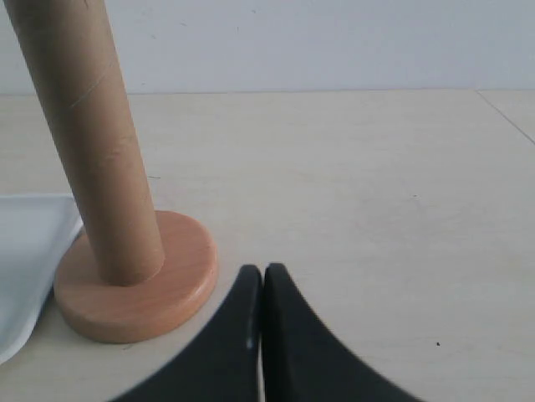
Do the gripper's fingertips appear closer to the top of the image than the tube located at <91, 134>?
no

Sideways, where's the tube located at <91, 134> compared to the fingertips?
left 9.8 cm

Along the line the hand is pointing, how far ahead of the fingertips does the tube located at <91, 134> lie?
approx. 13.1 cm

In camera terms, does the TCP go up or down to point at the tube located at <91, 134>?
up

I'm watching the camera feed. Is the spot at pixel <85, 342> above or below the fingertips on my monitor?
below

